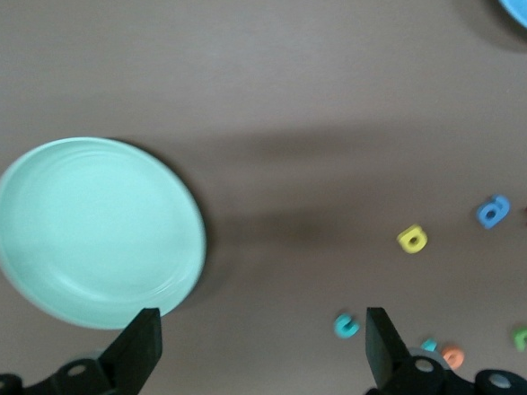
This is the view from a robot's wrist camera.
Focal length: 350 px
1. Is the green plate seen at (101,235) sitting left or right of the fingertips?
left
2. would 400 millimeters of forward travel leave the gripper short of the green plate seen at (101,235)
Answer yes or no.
no
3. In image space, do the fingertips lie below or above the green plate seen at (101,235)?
below
